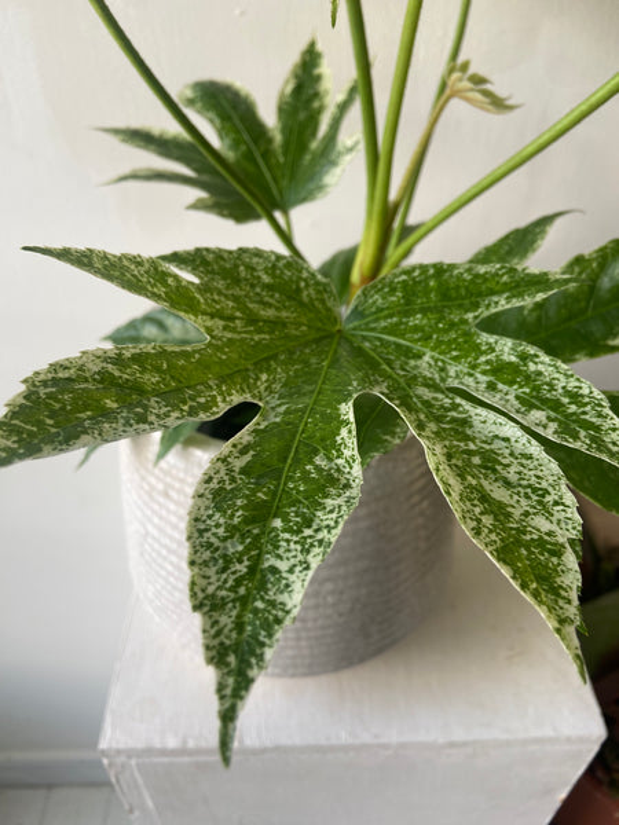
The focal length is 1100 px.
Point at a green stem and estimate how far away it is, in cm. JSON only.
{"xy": [418, 158], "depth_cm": 50.6}
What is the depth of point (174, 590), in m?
0.550
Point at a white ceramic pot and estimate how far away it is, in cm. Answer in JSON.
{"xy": [339, 589], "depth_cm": 52.7}
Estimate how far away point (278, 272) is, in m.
0.425
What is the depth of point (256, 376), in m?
0.415
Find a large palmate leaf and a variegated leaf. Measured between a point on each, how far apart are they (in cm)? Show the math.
Large palmate leaf: pixel (257, 145), depth ≈ 53.8 cm
Variegated leaf: pixel (156, 330), depth ≈ 54.5 cm
Offset in the image plane ≈ 10.4 cm
Depth offset = 54.5 − 53.8 = 0.7 cm
Distance = √(offset in the image plane² + depth offset²) = √(10.4² + 0.7²) = 10.4 cm
